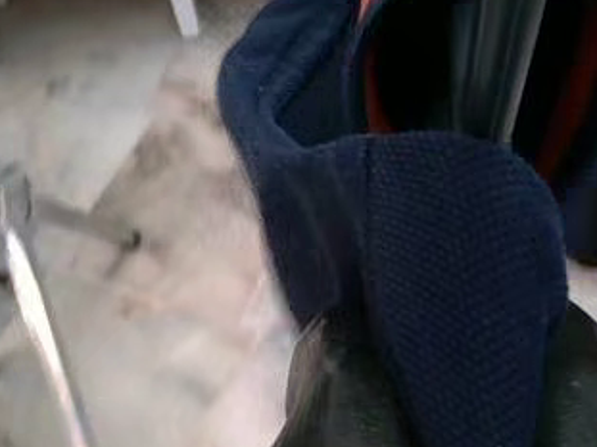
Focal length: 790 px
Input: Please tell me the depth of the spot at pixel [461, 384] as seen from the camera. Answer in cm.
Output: about 6.1 cm
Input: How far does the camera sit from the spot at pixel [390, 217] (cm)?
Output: about 6.9 cm
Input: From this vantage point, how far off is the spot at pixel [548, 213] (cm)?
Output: about 6.9 cm
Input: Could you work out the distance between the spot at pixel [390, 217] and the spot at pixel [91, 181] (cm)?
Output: about 116.3 cm
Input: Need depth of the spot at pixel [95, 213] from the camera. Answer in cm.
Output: about 114.1 cm
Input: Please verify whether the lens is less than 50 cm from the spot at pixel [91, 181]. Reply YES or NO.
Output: NO
